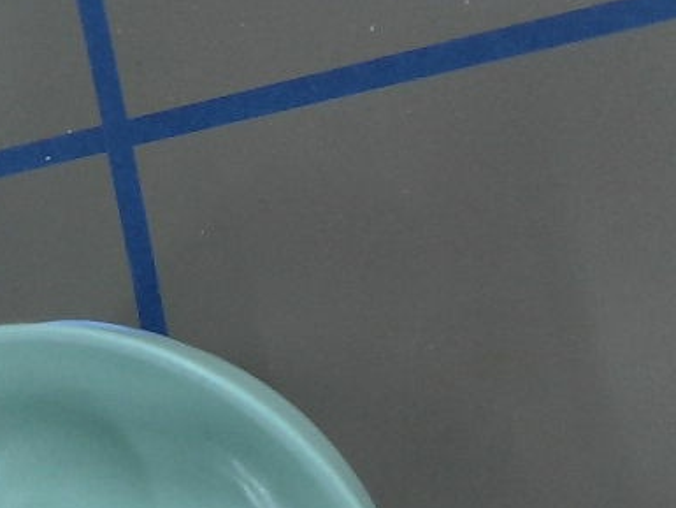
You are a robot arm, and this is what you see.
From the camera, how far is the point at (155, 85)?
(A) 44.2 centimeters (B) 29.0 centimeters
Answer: B
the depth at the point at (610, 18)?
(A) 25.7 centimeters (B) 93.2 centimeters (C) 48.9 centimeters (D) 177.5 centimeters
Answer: A
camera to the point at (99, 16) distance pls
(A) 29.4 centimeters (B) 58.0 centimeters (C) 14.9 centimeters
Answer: A
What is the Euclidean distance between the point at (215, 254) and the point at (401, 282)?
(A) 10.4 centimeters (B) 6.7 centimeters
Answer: B
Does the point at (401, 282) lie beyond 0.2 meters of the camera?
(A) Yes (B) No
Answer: A
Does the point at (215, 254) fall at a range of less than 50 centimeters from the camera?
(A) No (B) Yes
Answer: B
